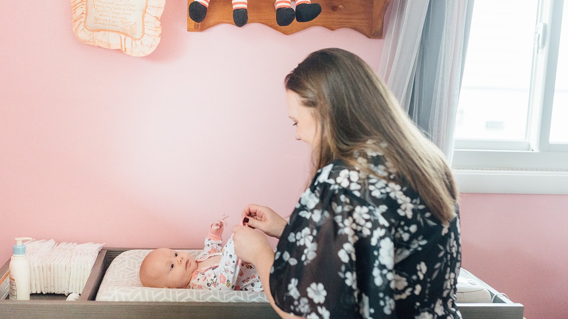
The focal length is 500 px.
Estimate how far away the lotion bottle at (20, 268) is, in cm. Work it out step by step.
Edges: (21, 237), (19, 300)
Physical span ≈ 19.9 cm
Span in pixels = √((21 - 19)² + (300 - 237)²) = 63 px
Distance = focal length · physical span / span in pixels = 500 · 19.9 / 63 = 157.9 cm
